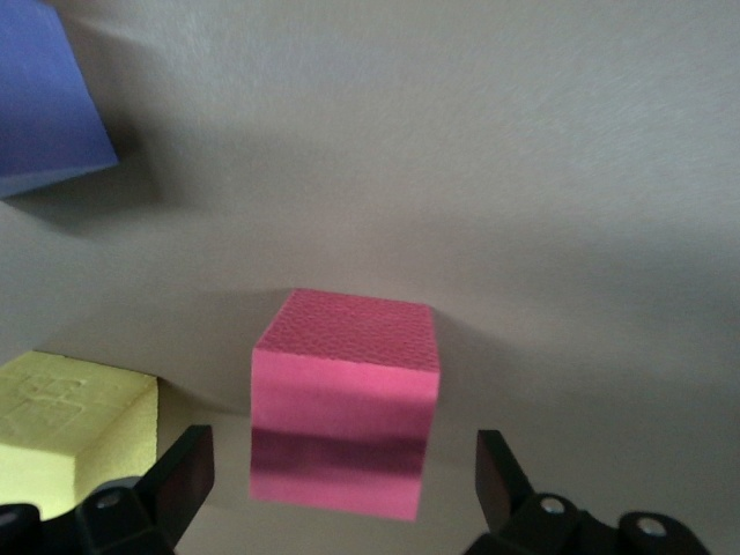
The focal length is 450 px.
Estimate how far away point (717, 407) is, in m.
0.201
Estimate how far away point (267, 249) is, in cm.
18.9
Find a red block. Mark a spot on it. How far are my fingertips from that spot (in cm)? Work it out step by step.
Where the fingertips would meet: at (345, 451), depth ≈ 16.4 cm
Red block: at (343, 405), depth ≈ 13.6 cm
Forward = object depth − fingertip depth = 13.6 − 16.4 = -2.8 cm
Right of the fingertips ≈ 0.1 cm
Down from the fingertips ≈ -2.5 cm
Distance = √(forward² + right² + down²) = √((-2.8)² + 0.1² + (-2.5)²) = 3.8 cm
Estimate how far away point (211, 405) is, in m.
0.215
